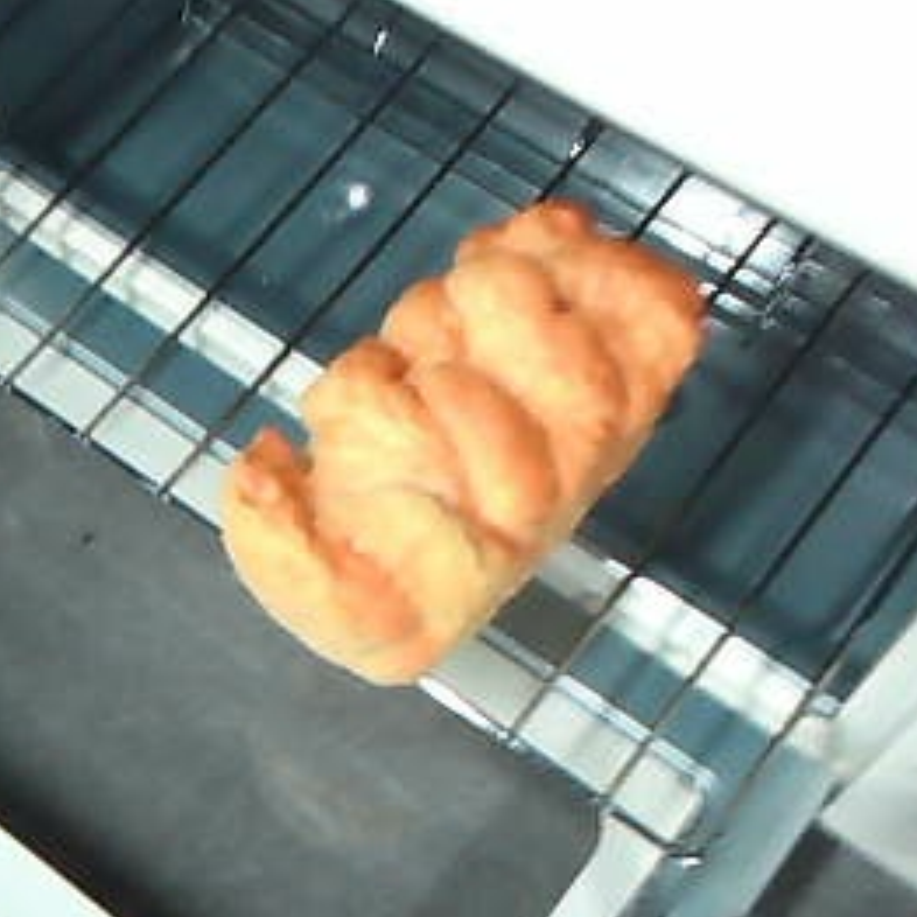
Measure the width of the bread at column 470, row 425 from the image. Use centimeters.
5cm.
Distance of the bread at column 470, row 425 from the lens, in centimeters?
30cm.
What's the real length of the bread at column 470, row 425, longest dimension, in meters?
0.10m.
